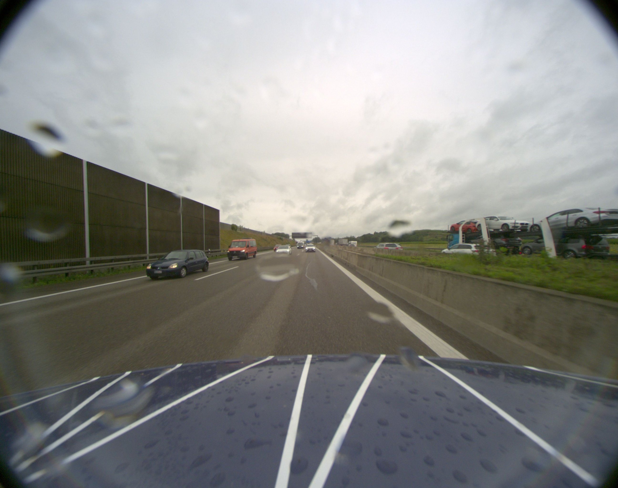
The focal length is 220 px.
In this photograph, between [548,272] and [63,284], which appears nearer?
[548,272]

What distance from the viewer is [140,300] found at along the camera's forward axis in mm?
7130

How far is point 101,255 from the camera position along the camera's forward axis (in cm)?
1457

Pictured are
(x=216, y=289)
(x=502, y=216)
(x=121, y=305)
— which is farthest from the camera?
(x=502, y=216)

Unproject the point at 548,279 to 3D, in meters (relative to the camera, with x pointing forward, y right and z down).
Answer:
(3.92, 4.29, 0.60)

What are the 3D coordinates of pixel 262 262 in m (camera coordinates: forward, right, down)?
(20.37, -4.48, 1.49)

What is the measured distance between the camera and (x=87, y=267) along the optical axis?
12375 mm

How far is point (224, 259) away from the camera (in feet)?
87.3

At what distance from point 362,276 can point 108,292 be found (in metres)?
10.5

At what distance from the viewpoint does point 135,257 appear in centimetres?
1599

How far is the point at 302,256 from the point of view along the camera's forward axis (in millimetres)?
26400

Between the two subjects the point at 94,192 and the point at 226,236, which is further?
the point at 226,236

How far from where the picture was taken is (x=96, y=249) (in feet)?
46.7

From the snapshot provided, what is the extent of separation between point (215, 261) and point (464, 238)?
87.3 ft

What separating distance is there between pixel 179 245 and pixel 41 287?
1342 centimetres

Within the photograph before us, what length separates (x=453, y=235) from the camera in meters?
24.6

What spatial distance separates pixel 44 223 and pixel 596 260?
30.4 metres

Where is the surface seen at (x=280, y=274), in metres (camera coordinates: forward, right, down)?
(11.79, -1.61, 1.53)

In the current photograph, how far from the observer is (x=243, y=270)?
14350mm

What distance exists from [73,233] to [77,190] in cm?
265

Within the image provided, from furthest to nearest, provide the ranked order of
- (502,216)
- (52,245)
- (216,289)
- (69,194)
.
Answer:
1. (502,216)
2. (69,194)
3. (52,245)
4. (216,289)

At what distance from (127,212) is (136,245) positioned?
2.63m

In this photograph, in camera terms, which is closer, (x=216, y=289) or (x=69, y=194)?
(x=216, y=289)
